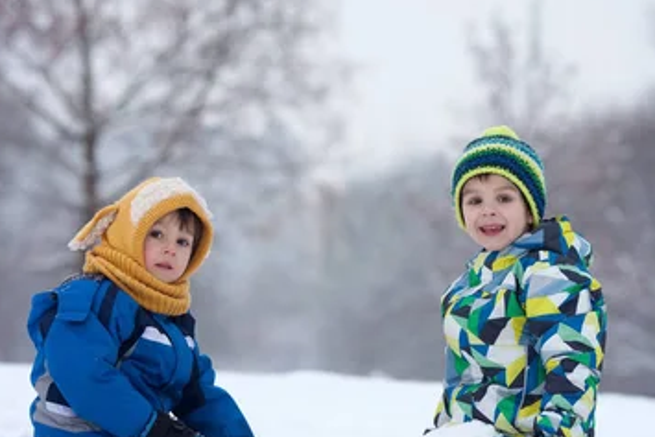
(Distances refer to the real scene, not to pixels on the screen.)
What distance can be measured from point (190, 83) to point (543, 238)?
9424mm

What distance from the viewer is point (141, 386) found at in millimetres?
3346

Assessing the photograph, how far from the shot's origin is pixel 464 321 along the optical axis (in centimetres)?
335

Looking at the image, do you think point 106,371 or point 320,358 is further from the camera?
point 320,358

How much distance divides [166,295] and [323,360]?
27822 millimetres

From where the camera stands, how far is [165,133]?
478 inches

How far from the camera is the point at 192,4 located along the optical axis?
39.6 ft

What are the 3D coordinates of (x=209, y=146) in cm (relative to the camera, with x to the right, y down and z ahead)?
(-173, -106, 1234)

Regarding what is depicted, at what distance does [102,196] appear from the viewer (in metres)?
11.7

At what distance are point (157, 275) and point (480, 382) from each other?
4.47ft

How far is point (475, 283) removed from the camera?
3.44 meters

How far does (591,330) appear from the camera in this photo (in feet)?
9.94

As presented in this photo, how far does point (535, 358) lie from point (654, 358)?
1610 centimetres

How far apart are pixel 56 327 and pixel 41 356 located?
191 millimetres

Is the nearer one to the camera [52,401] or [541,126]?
[52,401]

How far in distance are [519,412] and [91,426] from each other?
1609 mm

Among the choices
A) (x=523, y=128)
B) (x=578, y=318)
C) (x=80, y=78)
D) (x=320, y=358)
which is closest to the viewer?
(x=578, y=318)

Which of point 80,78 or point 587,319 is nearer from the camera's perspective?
point 587,319

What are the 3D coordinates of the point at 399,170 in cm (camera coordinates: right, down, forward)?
(238, -158, 2773)

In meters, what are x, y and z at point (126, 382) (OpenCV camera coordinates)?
(-0.74, 0.61, 3.11)

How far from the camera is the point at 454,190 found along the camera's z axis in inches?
142

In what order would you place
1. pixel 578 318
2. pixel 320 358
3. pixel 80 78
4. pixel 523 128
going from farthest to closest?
pixel 320 358 > pixel 523 128 > pixel 80 78 > pixel 578 318

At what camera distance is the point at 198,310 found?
21.8 meters
